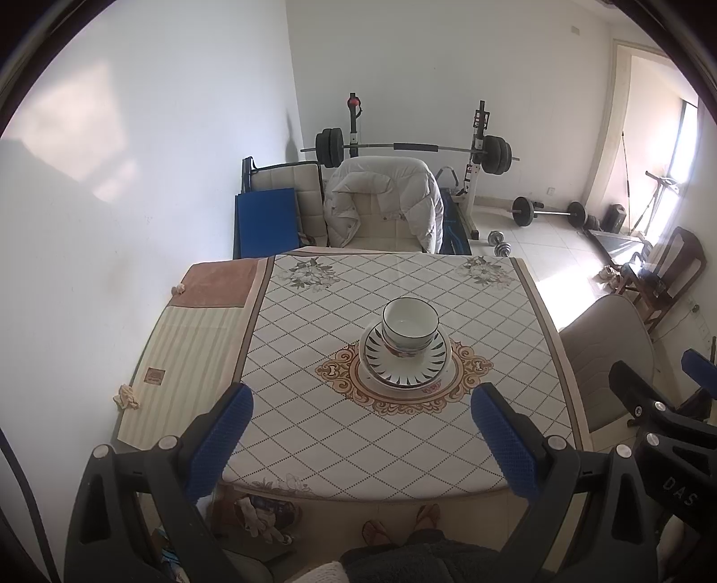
- shallower of point (221,418) and point (210,314): point (221,418)
- point (519,143) to point (228,101) straight line: 235.2 cm
- distance from camera to point (228,101): 90.5 cm
- deeper of point (440,162) and point (495,165): point (440,162)
- point (427,429) vs point (519,143) closest: point (427,429)
